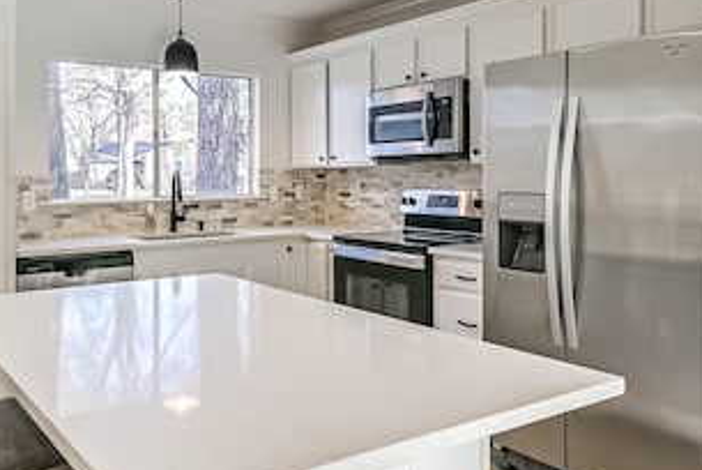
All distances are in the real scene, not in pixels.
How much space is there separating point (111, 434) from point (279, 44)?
430 centimetres

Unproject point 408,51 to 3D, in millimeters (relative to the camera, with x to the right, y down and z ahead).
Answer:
(335, -1117, 4073)

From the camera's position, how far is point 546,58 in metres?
2.69

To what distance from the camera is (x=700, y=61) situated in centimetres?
227

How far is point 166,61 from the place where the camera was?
159 inches

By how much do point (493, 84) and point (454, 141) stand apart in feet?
2.86

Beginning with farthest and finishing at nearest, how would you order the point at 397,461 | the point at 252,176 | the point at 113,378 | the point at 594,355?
the point at 252,176 → the point at 594,355 → the point at 113,378 → the point at 397,461

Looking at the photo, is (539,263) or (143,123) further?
(143,123)

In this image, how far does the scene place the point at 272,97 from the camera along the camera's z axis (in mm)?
4976

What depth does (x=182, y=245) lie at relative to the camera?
3930 millimetres

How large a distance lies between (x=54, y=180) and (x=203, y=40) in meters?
1.41

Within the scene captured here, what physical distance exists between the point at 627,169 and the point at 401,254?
1.40 metres

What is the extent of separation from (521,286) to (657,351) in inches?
22.8

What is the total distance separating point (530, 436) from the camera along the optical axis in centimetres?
297

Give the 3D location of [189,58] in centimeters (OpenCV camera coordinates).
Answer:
(-101, -111, 407)

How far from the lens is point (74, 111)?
4.09 m

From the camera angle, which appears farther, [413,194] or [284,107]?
[284,107]

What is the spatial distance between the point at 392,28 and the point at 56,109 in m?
2.15

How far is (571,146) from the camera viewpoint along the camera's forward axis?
260 centimetres

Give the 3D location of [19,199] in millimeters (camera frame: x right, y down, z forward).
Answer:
(-1992, -215, 3868)

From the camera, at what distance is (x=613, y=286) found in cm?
256

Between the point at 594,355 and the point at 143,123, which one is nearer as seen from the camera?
the point at 594,355

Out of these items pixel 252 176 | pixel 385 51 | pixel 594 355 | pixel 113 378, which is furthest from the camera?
pixel 252 176
